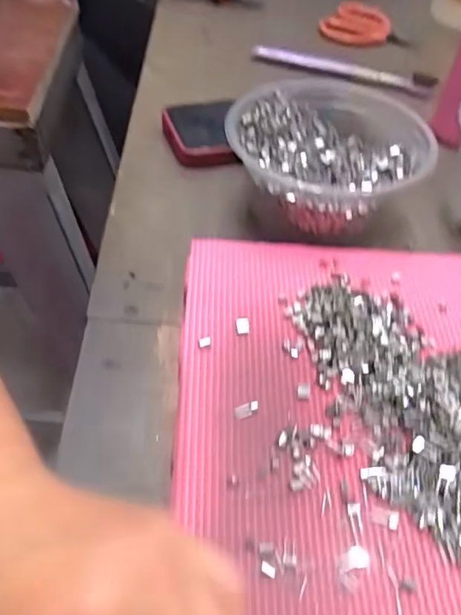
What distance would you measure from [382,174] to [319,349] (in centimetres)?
14.8

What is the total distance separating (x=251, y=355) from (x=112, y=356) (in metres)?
0.082

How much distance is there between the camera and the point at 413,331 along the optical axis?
0.308m

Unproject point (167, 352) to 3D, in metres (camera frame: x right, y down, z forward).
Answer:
(-0.038, 0.029, 0.303)

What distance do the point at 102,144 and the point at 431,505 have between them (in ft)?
2.632

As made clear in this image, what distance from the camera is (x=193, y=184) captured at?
0.433 metres

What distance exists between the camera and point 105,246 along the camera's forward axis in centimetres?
37.5

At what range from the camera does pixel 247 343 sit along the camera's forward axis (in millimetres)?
295

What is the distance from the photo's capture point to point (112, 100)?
3.613ft

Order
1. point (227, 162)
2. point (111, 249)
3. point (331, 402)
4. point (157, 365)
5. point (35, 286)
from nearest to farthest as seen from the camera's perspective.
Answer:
point (331, 402)
point (157, 365)
point (111, 249)
point (227, 162)
point (35, 286)

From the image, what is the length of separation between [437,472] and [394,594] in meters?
0.063

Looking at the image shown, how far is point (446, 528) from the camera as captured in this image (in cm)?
22.2

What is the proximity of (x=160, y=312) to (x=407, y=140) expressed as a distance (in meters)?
0.212

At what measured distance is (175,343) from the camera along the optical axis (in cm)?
30.8

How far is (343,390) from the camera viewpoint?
0.275m

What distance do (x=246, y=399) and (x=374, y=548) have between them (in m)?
0.097

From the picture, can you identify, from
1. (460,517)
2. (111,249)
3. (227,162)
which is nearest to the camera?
(460,517)

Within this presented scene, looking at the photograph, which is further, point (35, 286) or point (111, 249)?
point (35, 286)

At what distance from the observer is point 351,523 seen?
0.725 ft

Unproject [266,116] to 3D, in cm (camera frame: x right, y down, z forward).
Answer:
(2.3, -12.5, 39.4)

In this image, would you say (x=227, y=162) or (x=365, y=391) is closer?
(x=365, y=391)

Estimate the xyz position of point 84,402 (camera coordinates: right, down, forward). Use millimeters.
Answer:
(-80, 53, 270)
